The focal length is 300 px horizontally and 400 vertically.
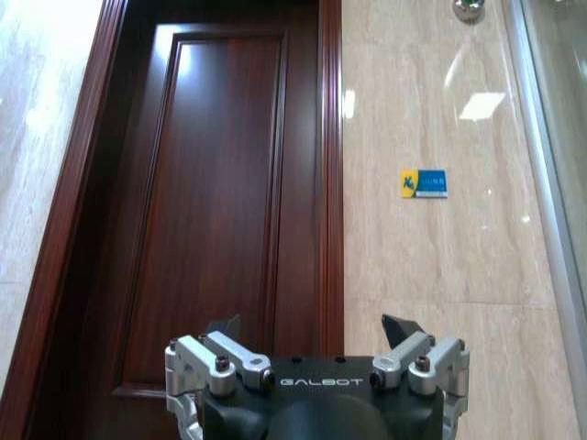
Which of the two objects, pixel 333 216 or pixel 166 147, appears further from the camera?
pixel 166 147

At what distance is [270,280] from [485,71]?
768 millimetres

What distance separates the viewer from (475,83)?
0.845 m

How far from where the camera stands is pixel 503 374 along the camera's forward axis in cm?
65.1

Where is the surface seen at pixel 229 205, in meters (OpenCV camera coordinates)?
(-0.206, -0.047, 0.923)

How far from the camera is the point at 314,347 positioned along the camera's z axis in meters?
0.782

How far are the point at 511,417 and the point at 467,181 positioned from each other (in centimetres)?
42.1

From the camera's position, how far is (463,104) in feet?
2.728

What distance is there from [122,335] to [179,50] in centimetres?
76.6

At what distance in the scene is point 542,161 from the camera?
0.745 meters

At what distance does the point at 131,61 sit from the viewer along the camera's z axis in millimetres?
1045

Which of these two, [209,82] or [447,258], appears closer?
[447,258]

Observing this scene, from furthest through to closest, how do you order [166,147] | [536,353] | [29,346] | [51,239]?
[166,147] > [51,239] > [29,346] > [536,353]

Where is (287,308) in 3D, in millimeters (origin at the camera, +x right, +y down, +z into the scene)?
(-24, 171, 821)

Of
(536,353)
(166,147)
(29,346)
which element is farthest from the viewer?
(166,147)

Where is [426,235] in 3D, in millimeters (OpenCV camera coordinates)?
(329, 17, 748)

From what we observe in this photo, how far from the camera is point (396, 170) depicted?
800 millimetres

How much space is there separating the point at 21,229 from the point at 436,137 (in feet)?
3.856

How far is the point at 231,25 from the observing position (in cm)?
110.0

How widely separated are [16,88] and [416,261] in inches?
50.88

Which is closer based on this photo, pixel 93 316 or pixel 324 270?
pixel 324 270

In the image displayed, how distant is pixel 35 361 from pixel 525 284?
1.184 metres

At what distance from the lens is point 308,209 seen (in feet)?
2.915
